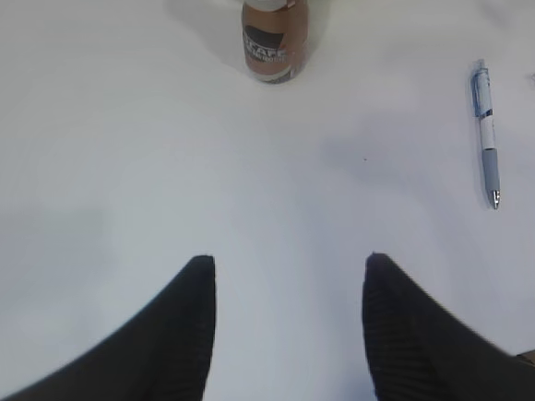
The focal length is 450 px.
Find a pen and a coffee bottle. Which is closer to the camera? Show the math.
Pen: at (480, 81), depth ≈ 44.0 cm
Coffee bottle: at (275, 16), depth ≈ 34.5 cm
Depths: 34.5 < 44.0
Closer to the camera: coffee bottle
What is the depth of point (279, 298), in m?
0.386
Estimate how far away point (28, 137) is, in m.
0.419
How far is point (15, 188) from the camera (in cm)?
40.6
